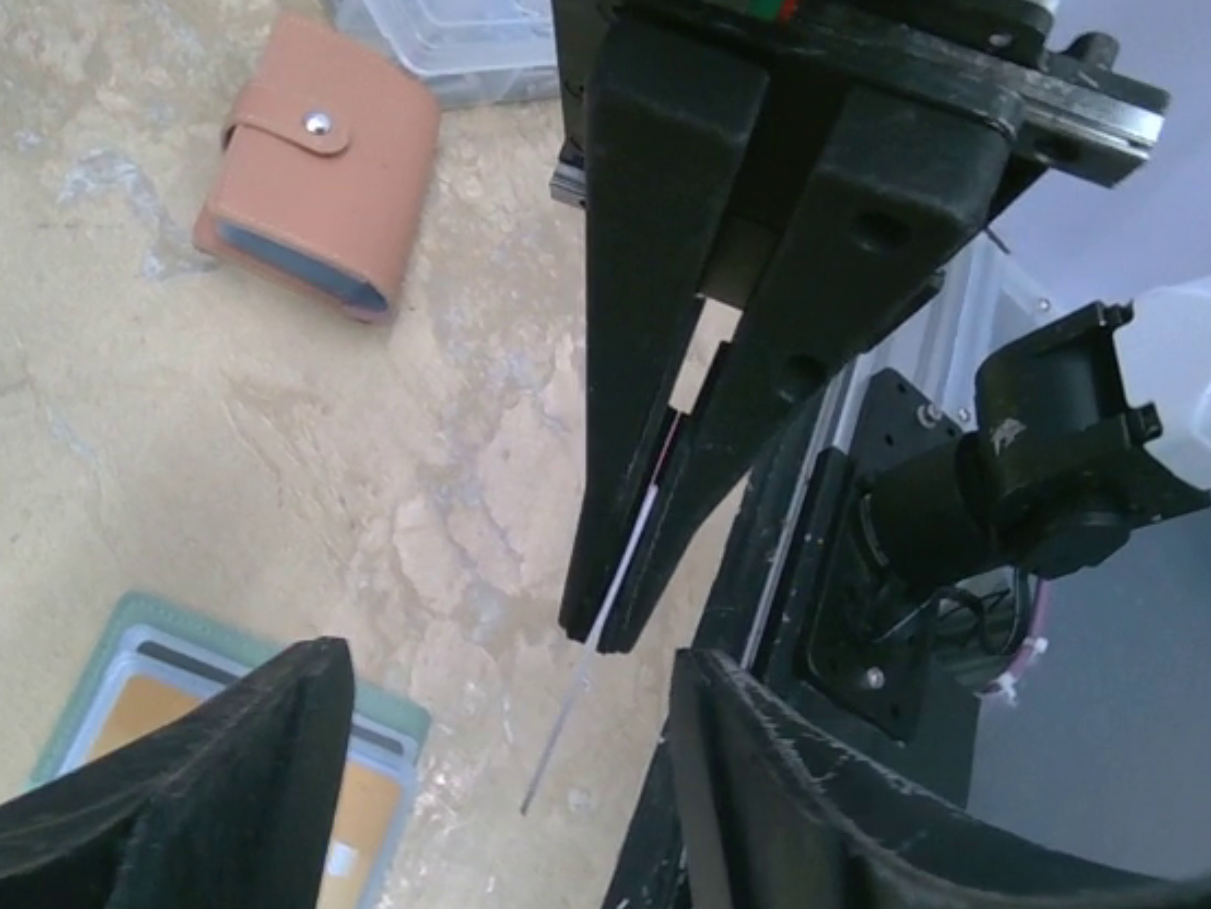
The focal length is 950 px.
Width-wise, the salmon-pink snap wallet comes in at 8 cm.
